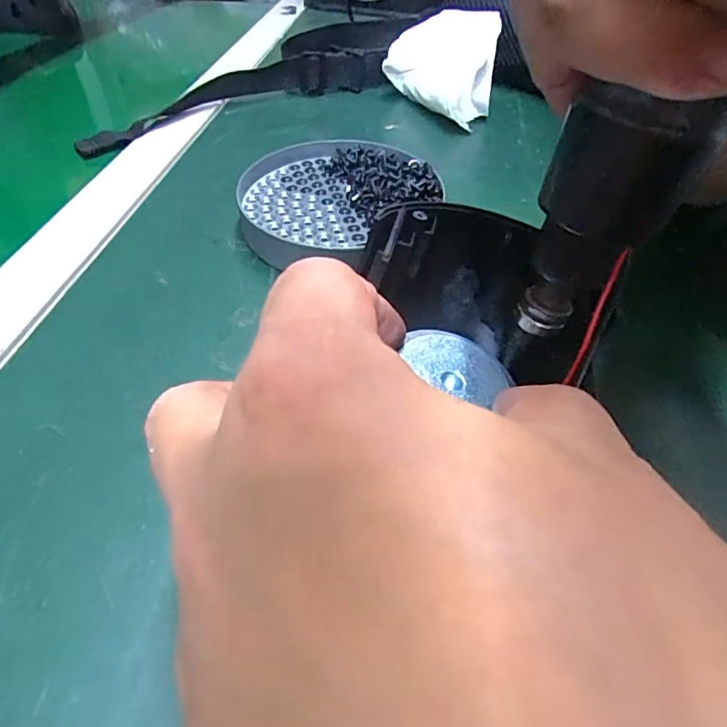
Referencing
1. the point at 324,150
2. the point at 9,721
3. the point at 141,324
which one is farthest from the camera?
the point at 324,150

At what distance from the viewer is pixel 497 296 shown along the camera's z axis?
191mm

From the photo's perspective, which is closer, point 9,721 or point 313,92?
point 9,721

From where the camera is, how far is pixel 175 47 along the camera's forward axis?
2.817 ft

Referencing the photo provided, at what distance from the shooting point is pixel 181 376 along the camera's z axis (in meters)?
0.221

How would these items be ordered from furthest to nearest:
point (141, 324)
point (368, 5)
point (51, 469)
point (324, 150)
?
point (368, 5), point (324, 150), point (141, 324), point (51, 469)

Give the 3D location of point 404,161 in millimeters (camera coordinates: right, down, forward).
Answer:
(24, -124, 304)

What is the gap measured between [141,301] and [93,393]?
56mm

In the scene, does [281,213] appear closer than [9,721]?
No

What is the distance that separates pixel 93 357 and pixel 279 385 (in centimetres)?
18.1

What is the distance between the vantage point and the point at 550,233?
7.17 inches

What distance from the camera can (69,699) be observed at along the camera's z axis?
0.472ft

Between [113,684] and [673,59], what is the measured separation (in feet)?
0.640

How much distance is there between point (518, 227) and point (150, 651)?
0.176 metres

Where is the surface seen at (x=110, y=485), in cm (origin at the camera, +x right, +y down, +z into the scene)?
(-9.0, 4.2, 18.4)

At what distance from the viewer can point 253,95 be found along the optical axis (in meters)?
0.402

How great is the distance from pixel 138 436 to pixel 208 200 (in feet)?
0.538

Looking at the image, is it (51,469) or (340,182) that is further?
(340,182)

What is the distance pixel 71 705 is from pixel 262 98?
1.331 feet

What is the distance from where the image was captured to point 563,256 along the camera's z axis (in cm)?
18.3

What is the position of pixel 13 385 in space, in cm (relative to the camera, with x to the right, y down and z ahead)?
(-14.4, 0.8, 20.9)

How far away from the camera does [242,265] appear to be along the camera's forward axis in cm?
26.7

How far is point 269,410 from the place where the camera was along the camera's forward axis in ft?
0.244
